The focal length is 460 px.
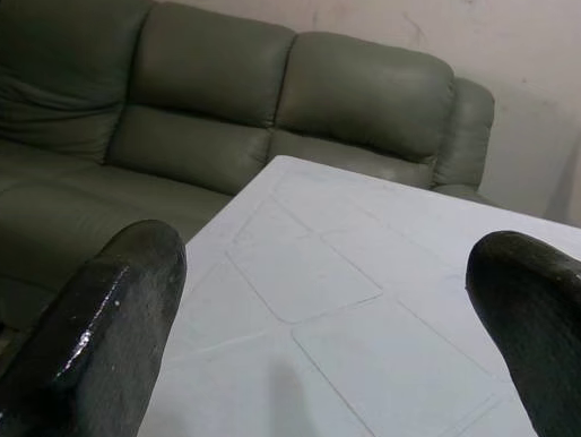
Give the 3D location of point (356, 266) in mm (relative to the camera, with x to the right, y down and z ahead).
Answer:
(60, 43, 414)

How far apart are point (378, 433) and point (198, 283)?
0.515 feet

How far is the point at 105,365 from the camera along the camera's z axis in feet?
0.210

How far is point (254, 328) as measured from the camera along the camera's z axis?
29.1 centimetres

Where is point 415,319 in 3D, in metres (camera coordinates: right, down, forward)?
(0.094, 0.076, 0.346)

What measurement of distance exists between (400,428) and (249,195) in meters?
0.343

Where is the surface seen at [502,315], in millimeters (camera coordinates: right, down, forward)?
(41, 19, 88)

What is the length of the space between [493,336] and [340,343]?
0.210m

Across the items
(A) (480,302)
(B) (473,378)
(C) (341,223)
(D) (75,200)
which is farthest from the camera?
(D) (75,200)

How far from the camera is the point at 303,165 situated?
708 mm

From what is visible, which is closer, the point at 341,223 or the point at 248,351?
the point at 248,351

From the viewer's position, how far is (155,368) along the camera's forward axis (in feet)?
0.282

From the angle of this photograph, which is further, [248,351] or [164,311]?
[248,351]

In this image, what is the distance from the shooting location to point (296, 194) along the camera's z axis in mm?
578

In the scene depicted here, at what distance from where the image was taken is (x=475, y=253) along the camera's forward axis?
0.099 m

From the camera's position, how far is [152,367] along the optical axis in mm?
84

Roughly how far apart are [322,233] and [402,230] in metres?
0.116

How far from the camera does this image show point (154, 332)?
3.30 inches

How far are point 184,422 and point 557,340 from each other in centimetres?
18.1

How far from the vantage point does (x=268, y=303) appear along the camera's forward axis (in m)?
0.322

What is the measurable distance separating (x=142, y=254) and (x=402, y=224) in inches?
19.71

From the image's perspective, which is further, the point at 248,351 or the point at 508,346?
the point at 248,351

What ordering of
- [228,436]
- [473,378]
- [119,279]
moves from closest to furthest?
[119,279] < [228,436] < [473,378]
